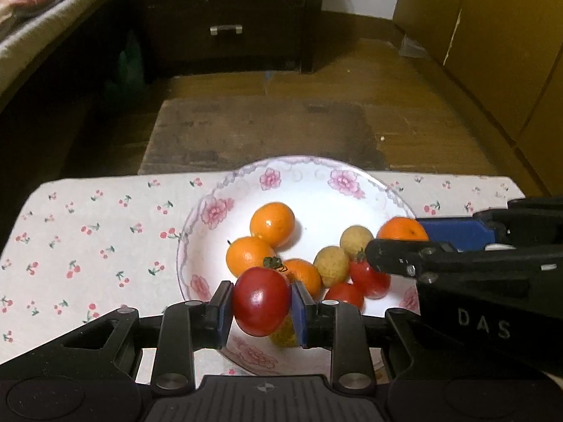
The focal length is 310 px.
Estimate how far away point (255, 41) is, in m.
0.831
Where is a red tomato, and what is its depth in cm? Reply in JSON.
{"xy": [262, 294], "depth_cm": 13.9}
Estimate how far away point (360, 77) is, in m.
0.948
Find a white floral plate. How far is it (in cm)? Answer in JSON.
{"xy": [329, 195], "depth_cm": 26.5}
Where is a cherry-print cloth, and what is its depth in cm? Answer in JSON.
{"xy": [89, 248], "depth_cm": 24.0}
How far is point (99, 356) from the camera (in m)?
0.065
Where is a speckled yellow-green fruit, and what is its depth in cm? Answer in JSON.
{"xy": [281, 340], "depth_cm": 18.5}
